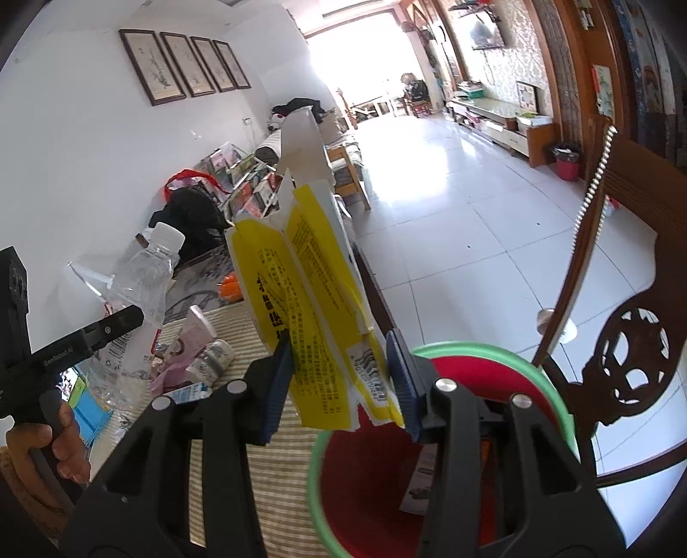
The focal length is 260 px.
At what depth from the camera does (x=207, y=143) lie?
159.8cm

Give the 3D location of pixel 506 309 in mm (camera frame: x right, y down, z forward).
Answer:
(757, 184, 1032)

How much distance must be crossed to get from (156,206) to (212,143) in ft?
2.818

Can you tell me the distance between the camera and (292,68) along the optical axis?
274.9cm

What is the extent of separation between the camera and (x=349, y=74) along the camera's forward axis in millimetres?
3913

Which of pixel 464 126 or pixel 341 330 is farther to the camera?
pixel 464 126

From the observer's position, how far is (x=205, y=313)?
57.1 cm

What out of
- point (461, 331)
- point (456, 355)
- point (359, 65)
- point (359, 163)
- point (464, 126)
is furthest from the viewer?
point (359, 65)

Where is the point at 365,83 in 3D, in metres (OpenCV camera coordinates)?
(0.452, -3.483, 4.062)

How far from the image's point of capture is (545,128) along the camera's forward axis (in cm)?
146.4

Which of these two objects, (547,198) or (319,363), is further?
(547,198)

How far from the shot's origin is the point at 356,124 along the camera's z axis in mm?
4698

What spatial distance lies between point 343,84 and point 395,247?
4125 mm

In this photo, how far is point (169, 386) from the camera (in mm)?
375

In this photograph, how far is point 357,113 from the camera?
190.29 inches

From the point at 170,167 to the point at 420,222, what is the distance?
1.655m

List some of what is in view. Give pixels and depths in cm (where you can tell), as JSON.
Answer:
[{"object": "flattened yellow carton", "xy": [313, 309], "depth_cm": 10.5}, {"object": "carved wooden chair", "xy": [631, 343]}]

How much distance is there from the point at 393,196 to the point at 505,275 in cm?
129.0
